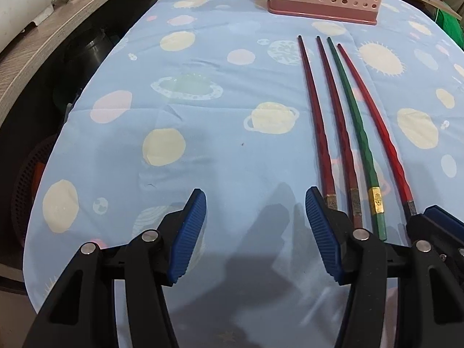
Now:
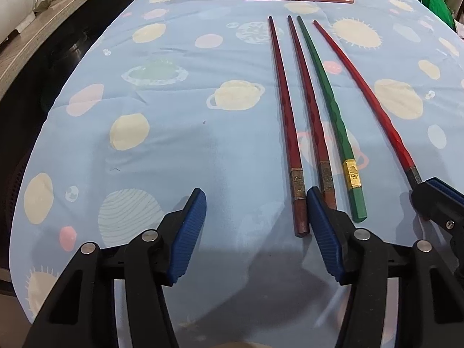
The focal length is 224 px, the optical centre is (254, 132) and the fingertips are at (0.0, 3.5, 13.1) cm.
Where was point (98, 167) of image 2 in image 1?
[130, 181]
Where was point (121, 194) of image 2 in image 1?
[157, 211]
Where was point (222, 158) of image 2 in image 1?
[261, 181]
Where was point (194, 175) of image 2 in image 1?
[233, 197]
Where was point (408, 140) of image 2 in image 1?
[423, 169]
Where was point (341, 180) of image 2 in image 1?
[366, 205]
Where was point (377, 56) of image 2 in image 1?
[400, 83]
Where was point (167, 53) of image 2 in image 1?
[199, 66]
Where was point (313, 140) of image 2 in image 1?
[344, 168]
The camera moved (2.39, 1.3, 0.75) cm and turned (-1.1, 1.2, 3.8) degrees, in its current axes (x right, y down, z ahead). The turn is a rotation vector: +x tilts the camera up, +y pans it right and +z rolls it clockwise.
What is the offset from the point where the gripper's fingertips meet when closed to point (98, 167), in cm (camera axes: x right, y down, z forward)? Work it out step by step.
Match in image 1: (130, 181)
Lens distortion: too large to triangulate
Estimated depth ≈ 13.3 cm
Right of the camera ≈ -11.5 cm
Down from the camera ≈ 2.6 cm
Offset = (right, down, depth) - fingertips = (-11.5, 2.6, 13.3) - (0.0, 3.5, 13.1) = (-11.5, -0.9, 0.2) cm
Between the fingers? no
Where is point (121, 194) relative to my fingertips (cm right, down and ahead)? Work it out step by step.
Match in image 1: (157, 211)
Lens distortion: too large to triangulate
Estimated depth ≈ 12.3 cm
Right of the camera ≈ -8.7 cm
Down from the camera ≈ 4.0 cm
Offset = (right, down, depth) - fingertips = (-8.7, 4.0, 12.3) - (0.0, 3.5, 13.1) = (-8.7, 0.5, -0.8) cm
Between the fingers? no
